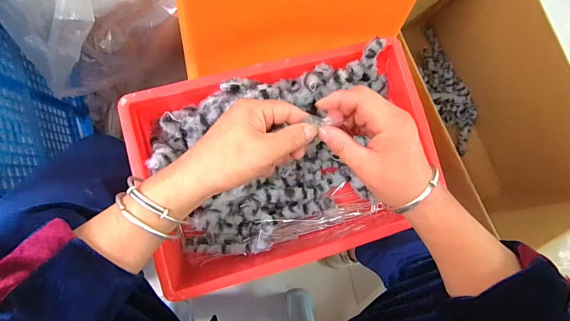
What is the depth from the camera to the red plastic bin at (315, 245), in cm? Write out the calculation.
Opposite edges: (131, 172), (421, 99)
Real span across the line of sight ≈ 39.8 cm
Apparent span = √((421 - 131)² + (172 - 99)²) = 299 px
Focal length ≈ 330 px
Distance from the camera = focal length × real span / apparent span = 330 × 39.8 / 299 = 43.9 cm
